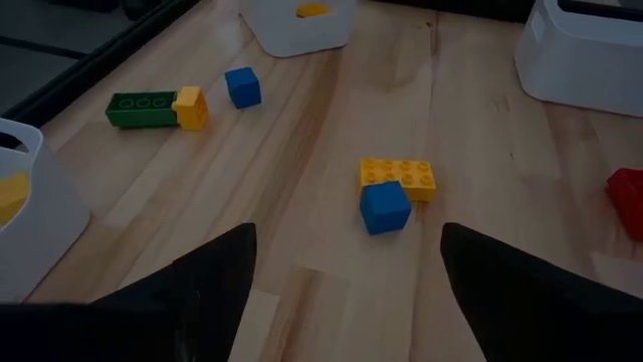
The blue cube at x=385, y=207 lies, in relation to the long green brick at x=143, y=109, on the right side of it in the image.
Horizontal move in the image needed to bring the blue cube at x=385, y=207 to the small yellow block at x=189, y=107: left.
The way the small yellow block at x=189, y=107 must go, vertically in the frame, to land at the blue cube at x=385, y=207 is down.
